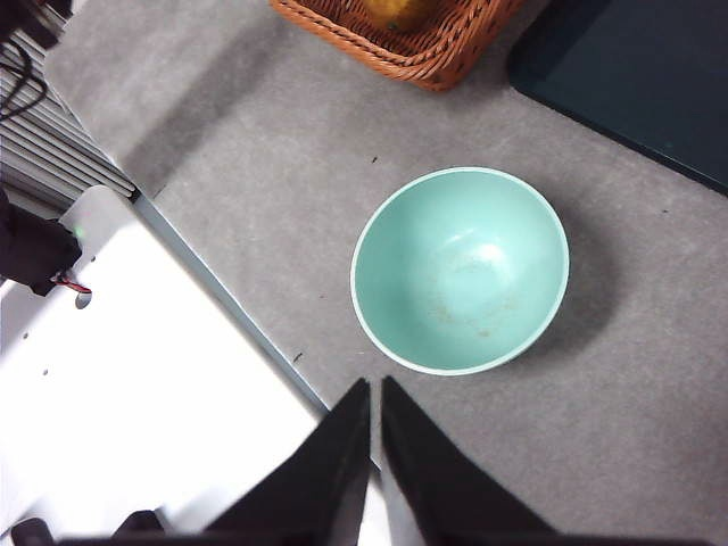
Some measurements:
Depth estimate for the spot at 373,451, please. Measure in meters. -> 0.318
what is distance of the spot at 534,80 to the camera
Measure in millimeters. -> 355
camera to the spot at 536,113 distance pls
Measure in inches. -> 13.8
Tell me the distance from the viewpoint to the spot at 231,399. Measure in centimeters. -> 36.6
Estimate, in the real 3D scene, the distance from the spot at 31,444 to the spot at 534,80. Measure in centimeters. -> 48.2
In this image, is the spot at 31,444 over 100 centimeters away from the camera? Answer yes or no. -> No
